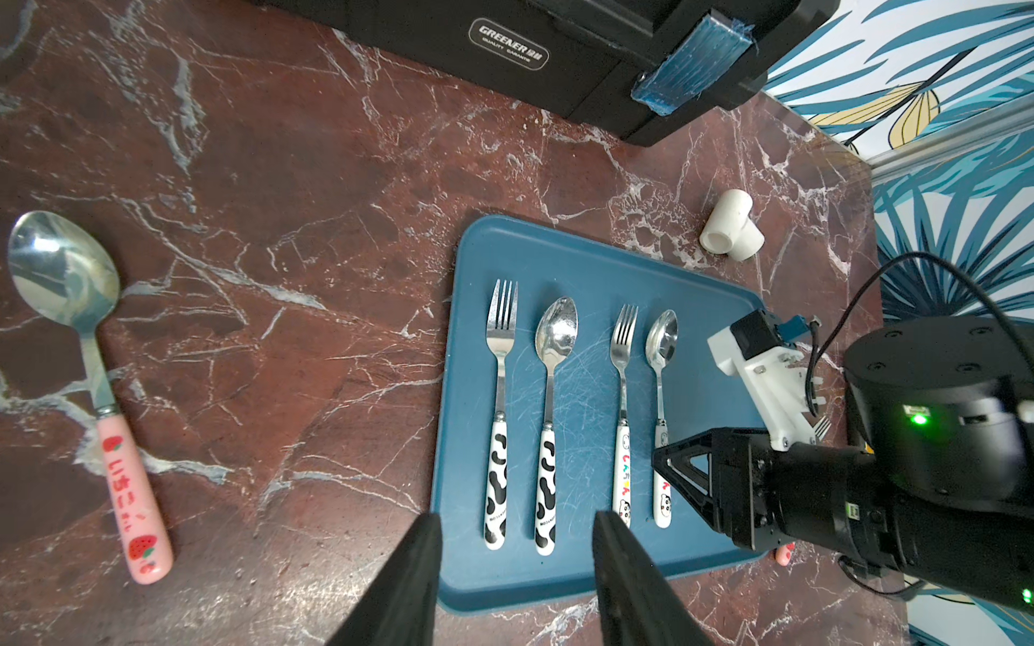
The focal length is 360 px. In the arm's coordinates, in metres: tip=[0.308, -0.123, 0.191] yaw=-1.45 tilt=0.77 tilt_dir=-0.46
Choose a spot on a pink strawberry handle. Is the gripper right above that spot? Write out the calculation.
Pink strawberry handle: pixel (138, 517)
Going straight down, the gripper lands at: (396, 437)
Offset right in the picture ≈ -0.125 m
Offset up in the picture ≈ -0.026 m
Picture right, in the arm's axes = (cos(yaw), sin(yaw)) = (cos(-1.45), sin(-1.45)) = (0.121, -0.993)
Picture up, in the arm's axes = (-sin(yaw), cos(yaw)) = (0.993, 0.121)
Move = offset right × picture right + offset up × picture up = -0.125 × (0.121, -0.993) + (-0.026) × (0.993, 0.121) = (-0.041, 0.121) m
Target = tip + move = (0.308, -0.123) + (-0.041, 0.121) = (0.267, -0.002) m
Distance to move = √((-0.041)² + 0.121²) = 0.128 m
Lined up (within 0.02 m)? 0.128 ≥ 0.02, so no
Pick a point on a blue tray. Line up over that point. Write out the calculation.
Blue tray: pixel (558, 265)
Going straight down, the gripper lands at: (396, 437)
Offset right in the picture ≈ 0.127 m
Offset up in the picture ≈ 0.129 m
Picture right, in the arm's axes = (cos(yaw), sin(yaw)) = (cos(-1.45), sin(-1.45)) = (0.121, -0.993)
Picture up, in the arm's axes = (-sin(yaw), cos(yaw)) = (0.993, 0.121)
Move = offset right × picture right + offset up × picture up = 0.127 × (0.121, -0.993) + 0.129 × (0.993, 0.121) = (0.143, -0.111) m
Target = tip + move = (0.308, -0.123) + (0.143, -0.111) = (0.451, -0.234) m
Distance to move = √(0.143² + (-0.111)²) = 0.181 m
Already lined up (within 0.02 m)? 0.181 ≥ 0.02, so no
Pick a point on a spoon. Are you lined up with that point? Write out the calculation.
Spoon: pixel (558, 326)
Going straight down, the gripper lands at: (396, 437)
Offset right in the picture ≈ 0.113 m
Offset up in the picture ≈ 0.075 m
Picture right, in the arm's axes = (cos(yaw), sin(yaw)) = (cos(-1.45), sin(-1.45)) = (0.121, -0.993)
Picture up, in the arm's axes = (-sin(yaw), cos(yaw)) = (0.993, 0.121)
Move = offset right × picture right + offset up × picture up = 0.113 × (0.121, -0.993) + 0.075 × (0.993, 0.121) = (0.088, -0.103) m
Target = tip + move = (0.308, -0.123) + (0.088, -0.103) = (0.396, -0.226) m
Distance to move = √(0.088² + (-0.103)²) = 0.135 m
Lined up (within 0.02 m)? 0.135 ≥ 0.02, so no
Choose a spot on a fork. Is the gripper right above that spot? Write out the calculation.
Fork: pixel (501, 326)
Going straight down, the gripper lands at: (396, 437)
Offset right in the picture ≈ 0.073 m
Offset up in the picture ≈ 0.075 m
Picture right, in the arm's axes = (cos(yaw), sin(yaw)) = (cos(-1.45), sin(-1.45)) = (0.121, -0.993)
Picture up, in the arm's axes = (-sin(yaw), cos(yaw)) = (0.993, 0.121)
Move = offset right × picture right + offset up × picture up = 0.073 × (0.121, -0.993) + 0.075 × (0.993, 0.121) = (0.083, -0.063) m
Target = tip + move = (0.308, -0.123) + (0.083, -0.063) = (0.391, -0.186) m
Distance to move = √(0.083² + (-0.063)²) = 0.104 m
Lined up (within 0.02 m)? 0.104 ≥ 0.02, so no
